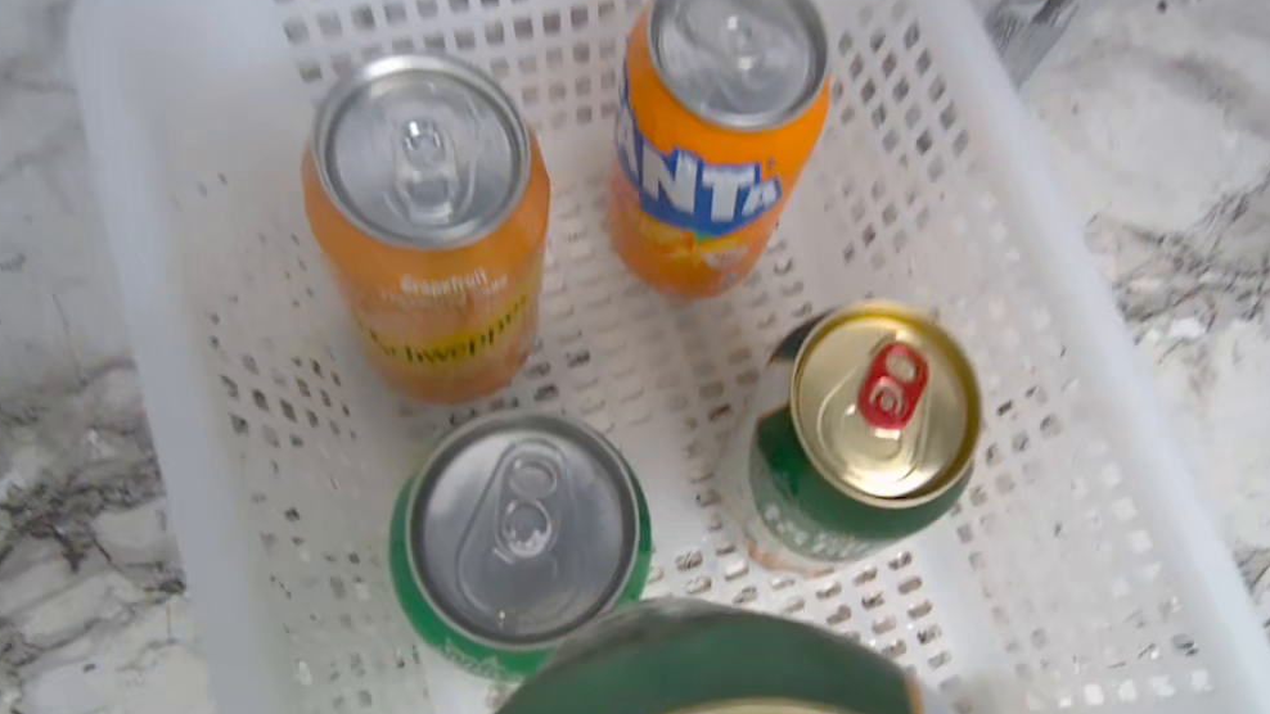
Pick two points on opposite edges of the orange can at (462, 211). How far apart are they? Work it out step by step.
Physical span: about 6.0 cm
Endpoints: (334, 268), (547, 175)
Span in pixels = sqrt((547 - 334)^2 + (268 - 175)^2) = 232 px
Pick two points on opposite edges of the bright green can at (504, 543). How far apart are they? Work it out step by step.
Physical span: about 6.1 cm
Endpoints: (406, 613), (624, 459)
Span in pixels = sqrt((624 - 406)^2 + (613 - 459)^2) = 267 px
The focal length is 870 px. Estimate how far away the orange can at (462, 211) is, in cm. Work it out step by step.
Depth = focal length * physical span / span in pixels = 870 * 6.0 / 232 = 22.5 cm
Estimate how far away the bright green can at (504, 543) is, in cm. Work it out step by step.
Depth = focal length * physical span / span in pixels = 870 * 6.1 / 267 = 19.9 cm
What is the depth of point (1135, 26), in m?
0.453
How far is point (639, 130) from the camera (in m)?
0.262
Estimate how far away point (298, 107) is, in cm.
29.4
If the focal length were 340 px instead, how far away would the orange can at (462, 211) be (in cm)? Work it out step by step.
Depth = focal length * physical span / span in pixels = 340 * 6.0 / 232 = 8.8 cm
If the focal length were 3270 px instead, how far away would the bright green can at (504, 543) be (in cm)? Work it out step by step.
Depth = focal length * physical span / span in pixels = 3270 * 6.1 / 267 = 74.7 cm
